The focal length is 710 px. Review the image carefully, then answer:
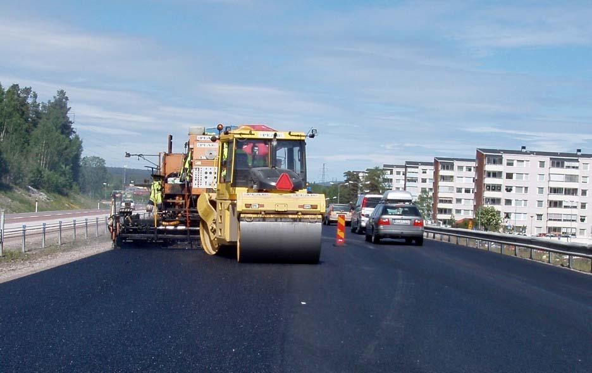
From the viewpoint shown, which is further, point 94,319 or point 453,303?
point 453,303

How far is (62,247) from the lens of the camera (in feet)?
76.2

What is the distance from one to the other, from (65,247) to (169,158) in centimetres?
451

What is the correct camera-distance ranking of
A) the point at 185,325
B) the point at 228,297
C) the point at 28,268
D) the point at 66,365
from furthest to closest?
the point at 28,268
the point at 228,297
the point at 185,325
the point at 66,365

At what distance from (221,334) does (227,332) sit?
0.12 m

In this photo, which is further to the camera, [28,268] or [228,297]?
[28,268]

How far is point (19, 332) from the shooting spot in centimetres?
772

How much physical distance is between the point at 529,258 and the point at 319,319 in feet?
51.4

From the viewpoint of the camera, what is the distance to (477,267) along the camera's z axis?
17.2 metres

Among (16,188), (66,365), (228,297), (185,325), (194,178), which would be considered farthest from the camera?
(16,188)

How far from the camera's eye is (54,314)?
8766mm

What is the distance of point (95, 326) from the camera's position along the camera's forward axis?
8008mm

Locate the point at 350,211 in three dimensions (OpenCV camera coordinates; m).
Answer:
(3.60, 1.62, 46.69)

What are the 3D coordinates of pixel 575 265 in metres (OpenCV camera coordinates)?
(7.76, 2.17, 19.66)

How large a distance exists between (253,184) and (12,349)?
923 centimetres

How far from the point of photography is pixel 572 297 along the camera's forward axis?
39.1ft

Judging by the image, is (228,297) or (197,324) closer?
(197,324)

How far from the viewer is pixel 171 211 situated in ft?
66.8

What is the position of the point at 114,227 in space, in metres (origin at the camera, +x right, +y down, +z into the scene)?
(-5.13, 1.16, 20.09)

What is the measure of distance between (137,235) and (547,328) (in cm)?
1303

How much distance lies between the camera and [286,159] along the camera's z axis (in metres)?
16.5

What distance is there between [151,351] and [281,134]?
396 inches

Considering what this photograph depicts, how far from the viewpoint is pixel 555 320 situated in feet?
30.7
